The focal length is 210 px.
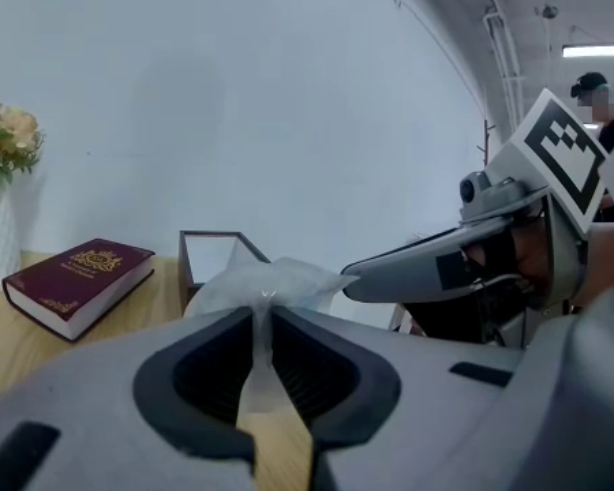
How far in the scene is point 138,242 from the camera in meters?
0.350

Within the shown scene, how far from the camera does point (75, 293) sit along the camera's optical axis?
0.527 feet

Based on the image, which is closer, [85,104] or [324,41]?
[85,104]

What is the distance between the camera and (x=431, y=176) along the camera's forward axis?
1092 millimetres

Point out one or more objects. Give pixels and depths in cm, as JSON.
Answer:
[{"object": "box", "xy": [212, 258], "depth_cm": 37.4}]

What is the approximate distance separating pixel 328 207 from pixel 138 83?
61.5 centimetres

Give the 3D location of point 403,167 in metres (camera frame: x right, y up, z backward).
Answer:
(0.445, 0.335, -0.879)

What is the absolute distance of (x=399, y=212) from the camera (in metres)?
0.937

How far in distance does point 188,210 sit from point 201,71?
1.089 feet

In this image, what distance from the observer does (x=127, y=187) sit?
0.305 meters

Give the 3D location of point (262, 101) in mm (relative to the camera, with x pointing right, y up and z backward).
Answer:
(-99, 362, -433)

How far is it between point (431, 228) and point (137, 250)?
1424 mm

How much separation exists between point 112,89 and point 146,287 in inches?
16.19

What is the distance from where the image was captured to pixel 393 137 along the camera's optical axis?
0.791 metres

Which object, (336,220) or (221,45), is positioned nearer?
(221,45)

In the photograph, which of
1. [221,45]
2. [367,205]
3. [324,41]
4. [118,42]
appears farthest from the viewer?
[367,205]

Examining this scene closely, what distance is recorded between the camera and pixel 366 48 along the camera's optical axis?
59.3 centimetres

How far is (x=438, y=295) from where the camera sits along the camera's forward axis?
0.111 metres
